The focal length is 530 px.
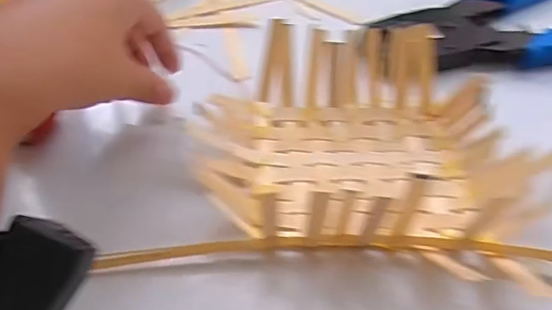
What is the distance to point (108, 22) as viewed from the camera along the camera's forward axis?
23.8 cm

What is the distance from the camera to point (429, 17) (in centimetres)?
38.3

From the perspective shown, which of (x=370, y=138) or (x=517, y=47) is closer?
(x=370, y=138)

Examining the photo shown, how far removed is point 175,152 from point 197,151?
0.116 feet

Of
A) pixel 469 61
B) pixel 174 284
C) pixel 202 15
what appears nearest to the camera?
pixel 174 284

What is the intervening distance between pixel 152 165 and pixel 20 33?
0.13 metres

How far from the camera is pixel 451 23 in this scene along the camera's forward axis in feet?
1.24

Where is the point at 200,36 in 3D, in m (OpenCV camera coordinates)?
(-0.057, -0.089, 0.392)

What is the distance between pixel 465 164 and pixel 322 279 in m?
0.10

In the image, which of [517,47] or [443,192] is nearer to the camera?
[443,192]

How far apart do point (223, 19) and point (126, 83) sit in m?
0.17

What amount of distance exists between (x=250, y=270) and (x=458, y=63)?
20.2 centimetres

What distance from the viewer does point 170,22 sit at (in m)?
0.40

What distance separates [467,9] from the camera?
39.1 centimetres

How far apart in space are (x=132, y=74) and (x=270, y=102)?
0.329ft

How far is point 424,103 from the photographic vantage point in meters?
0.34

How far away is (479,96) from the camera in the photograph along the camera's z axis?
1.031 feet

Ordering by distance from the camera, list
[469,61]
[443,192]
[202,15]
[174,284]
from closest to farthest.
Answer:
[174,284], [443,192], [469,61], [202,15]

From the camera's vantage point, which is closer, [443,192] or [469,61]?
[443,192]

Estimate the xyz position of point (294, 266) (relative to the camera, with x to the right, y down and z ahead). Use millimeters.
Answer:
(7, 54, 274)

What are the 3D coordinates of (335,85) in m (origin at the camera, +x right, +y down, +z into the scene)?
(0.034, -0.043, 0.334)

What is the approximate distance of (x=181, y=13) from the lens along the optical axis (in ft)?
1.34

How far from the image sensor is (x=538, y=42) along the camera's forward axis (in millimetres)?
361
